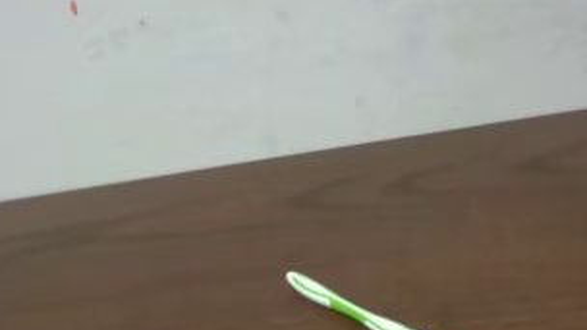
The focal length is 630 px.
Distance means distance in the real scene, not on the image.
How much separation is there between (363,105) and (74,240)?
287mm

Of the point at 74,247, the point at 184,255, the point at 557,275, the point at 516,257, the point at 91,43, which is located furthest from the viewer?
the point at 91,43

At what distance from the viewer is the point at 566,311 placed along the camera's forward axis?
34.8 centimetres

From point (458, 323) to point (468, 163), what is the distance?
21.5 cm

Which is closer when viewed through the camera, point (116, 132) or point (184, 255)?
point (184, 255)

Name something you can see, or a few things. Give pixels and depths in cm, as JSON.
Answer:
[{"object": "white wall", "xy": [221, 24], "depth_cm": 57.9}]

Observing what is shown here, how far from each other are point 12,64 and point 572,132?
0.510m

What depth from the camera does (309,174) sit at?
58.2 cm

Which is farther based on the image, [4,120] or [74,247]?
[4,120]

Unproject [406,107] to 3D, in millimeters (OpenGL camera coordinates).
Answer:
(110, 55, -605)

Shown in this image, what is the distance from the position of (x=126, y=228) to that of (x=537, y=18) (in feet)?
1.347

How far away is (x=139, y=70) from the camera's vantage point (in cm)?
59.9

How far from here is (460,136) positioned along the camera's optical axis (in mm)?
597

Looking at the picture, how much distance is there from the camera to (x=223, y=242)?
501 mm

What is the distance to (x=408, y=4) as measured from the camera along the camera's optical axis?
0.566 meters

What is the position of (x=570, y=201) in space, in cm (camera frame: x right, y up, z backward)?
(21.0, -2.7, -45.5)

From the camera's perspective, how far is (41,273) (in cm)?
51.2

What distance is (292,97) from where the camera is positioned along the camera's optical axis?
0.605 m
